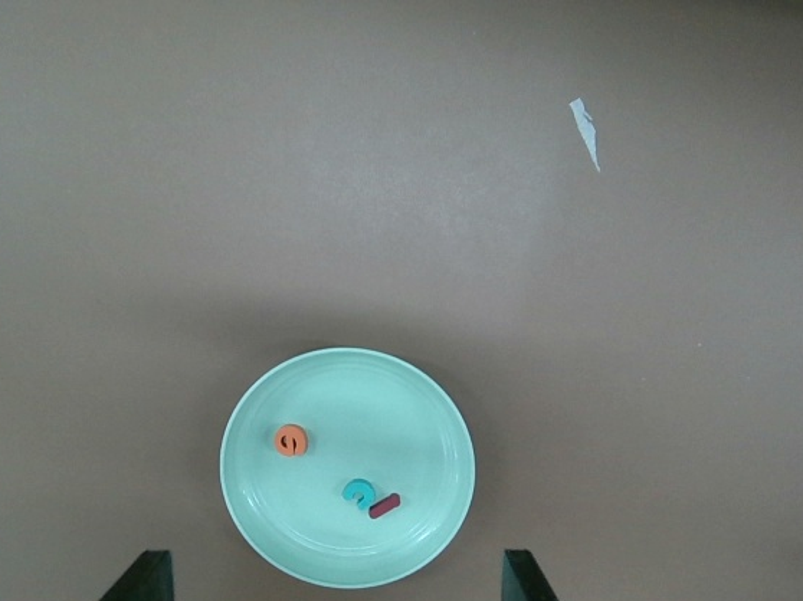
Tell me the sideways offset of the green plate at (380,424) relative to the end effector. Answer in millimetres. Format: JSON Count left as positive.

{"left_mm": -15}

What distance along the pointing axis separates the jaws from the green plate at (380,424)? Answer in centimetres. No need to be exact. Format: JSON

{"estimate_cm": 28}

